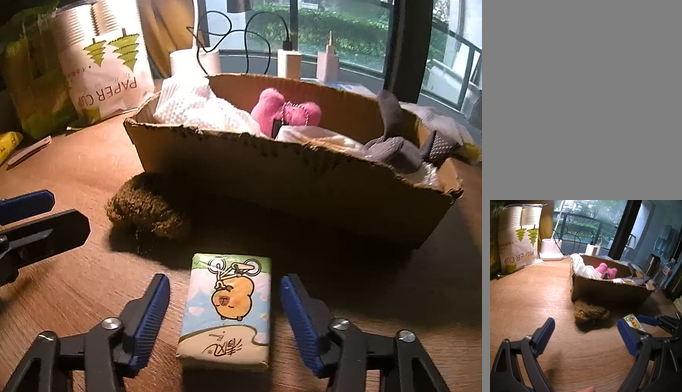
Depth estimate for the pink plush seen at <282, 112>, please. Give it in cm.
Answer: About 21.9 cm
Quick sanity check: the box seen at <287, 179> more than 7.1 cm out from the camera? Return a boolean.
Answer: True
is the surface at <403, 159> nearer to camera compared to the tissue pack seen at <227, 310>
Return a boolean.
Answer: False
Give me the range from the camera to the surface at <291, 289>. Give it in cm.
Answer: About 9.6 cm
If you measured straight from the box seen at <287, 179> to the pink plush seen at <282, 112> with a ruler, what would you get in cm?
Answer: About 9.6 cm
